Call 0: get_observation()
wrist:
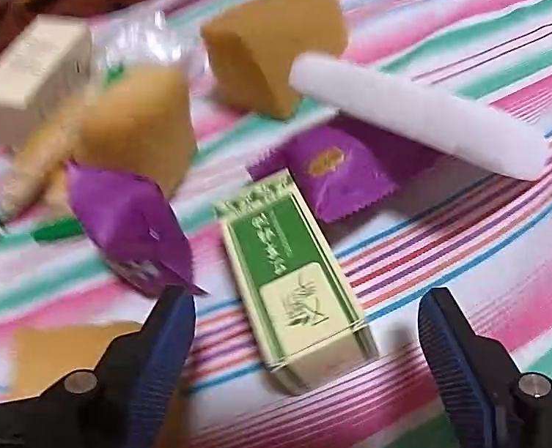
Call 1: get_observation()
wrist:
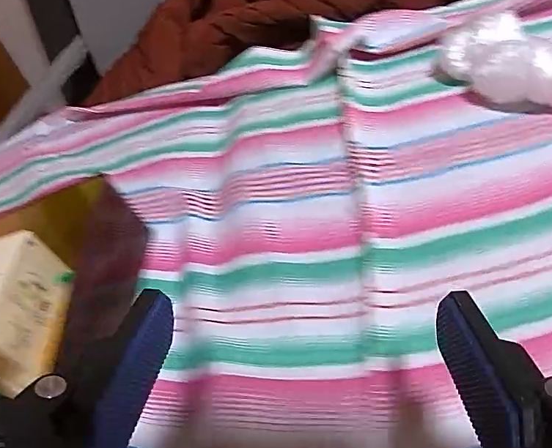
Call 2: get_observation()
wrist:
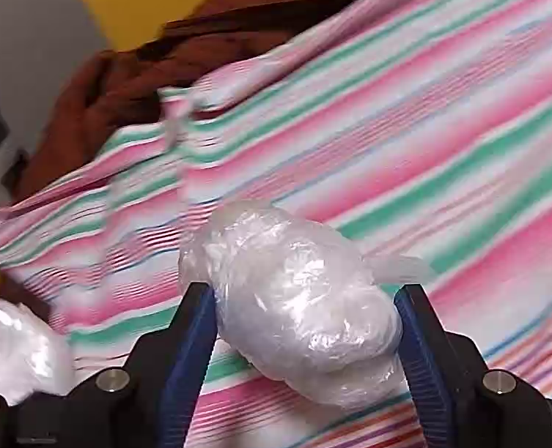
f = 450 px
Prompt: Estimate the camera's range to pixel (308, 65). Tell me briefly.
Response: Around 35.9 cm.

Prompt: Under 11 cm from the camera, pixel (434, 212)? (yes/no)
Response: No.

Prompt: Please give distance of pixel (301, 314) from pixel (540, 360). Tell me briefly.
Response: 9.7 cm

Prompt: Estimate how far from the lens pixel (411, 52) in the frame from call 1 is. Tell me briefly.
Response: 31.7 cm.

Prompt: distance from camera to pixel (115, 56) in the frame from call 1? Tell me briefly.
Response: 96.0 cm from the camera.

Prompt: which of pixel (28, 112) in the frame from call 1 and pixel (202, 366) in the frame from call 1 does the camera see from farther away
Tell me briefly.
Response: That's pixel (28, 112) in the frame from call 1.

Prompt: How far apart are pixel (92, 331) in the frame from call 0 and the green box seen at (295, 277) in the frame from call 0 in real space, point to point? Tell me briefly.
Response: I'd say 7.1 cm.

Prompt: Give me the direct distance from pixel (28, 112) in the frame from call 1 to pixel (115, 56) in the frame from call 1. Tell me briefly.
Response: I'd say 29.5 cm.

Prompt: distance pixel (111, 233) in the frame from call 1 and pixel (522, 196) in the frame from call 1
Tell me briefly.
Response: Roughly 22.0 cm.

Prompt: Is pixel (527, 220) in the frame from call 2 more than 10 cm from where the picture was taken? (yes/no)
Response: Yes.

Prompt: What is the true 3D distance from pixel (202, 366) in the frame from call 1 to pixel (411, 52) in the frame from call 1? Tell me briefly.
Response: Around 26.7 cm.

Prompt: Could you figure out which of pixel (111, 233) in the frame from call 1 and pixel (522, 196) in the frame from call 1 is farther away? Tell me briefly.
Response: Pixel (111, 233) in the frame from call 1 is farther.

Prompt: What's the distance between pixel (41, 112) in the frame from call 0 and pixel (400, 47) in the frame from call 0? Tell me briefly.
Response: Approximately 23.7 cm.

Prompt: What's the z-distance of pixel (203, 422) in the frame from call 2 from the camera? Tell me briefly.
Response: About 18.9 cm from the camera.

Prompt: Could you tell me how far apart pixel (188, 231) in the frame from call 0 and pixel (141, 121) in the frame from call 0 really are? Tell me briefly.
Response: 5.5 cm or so.

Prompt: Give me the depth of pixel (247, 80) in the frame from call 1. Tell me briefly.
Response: About 36.2 cm.

